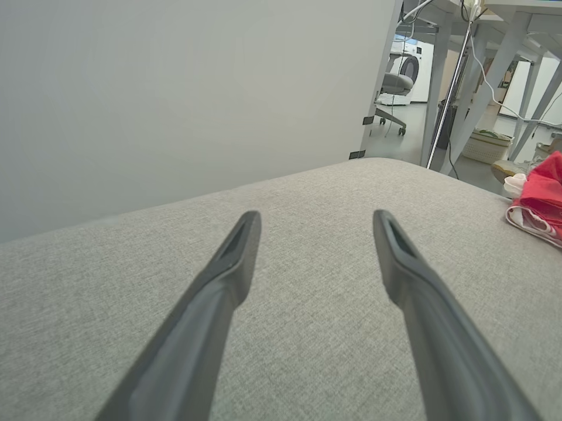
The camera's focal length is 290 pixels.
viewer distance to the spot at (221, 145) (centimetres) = 53.4
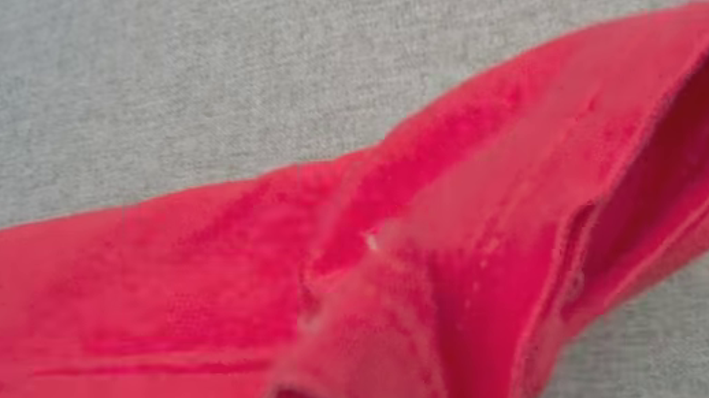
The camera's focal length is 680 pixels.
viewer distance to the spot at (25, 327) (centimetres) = 19.9
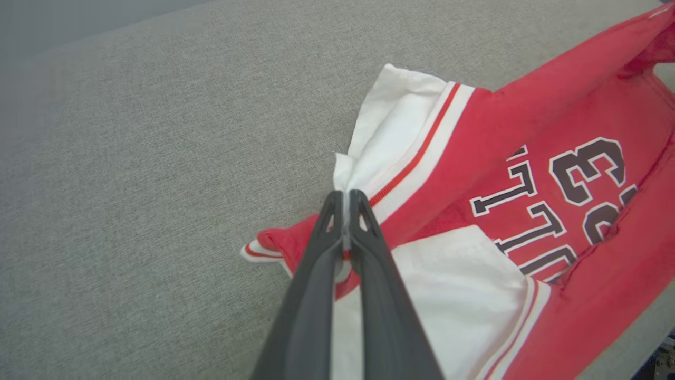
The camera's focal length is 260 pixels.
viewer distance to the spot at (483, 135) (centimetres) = 16.1
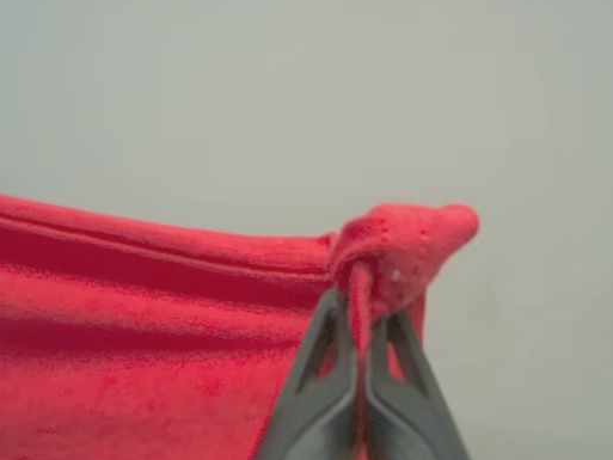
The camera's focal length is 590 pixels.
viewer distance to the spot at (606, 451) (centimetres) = 54.2
